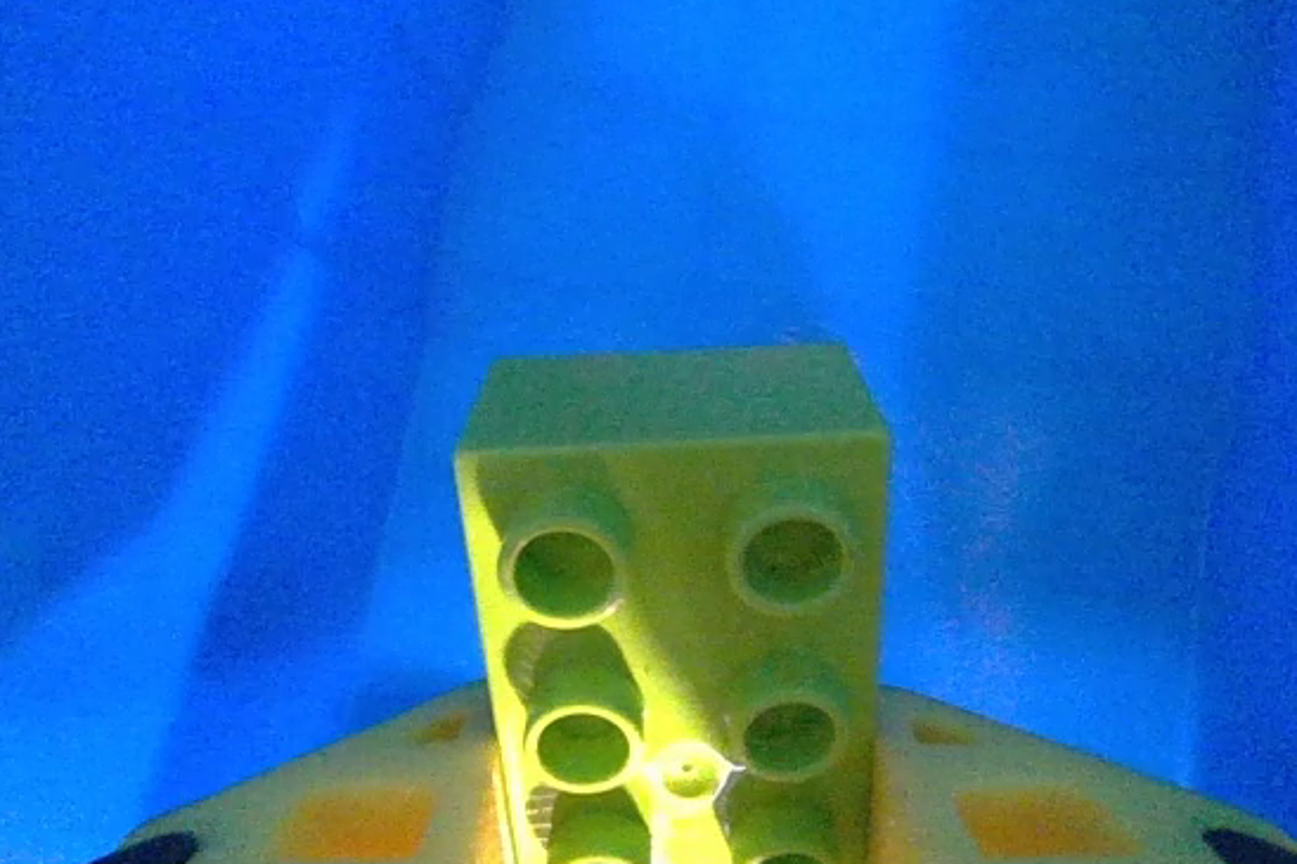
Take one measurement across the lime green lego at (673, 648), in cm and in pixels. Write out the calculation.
True size ≈ 3.1 cm
Endpoints: (486, 648), (876, 648)
Size in pixels = 876 - 486 = 390 px
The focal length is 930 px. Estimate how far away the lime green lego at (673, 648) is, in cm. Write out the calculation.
Depth = focal length × true size / size in pixels = 930 × 3.1 / 390 = 7.4 cm
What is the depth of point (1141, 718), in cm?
13.4
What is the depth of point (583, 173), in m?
0.15
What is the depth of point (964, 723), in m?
0.08
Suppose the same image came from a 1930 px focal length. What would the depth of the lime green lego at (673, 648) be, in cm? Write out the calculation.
Depth = focal length × true size / size in pixels = 1930 × 3.1 / 390 = 15.3 cm
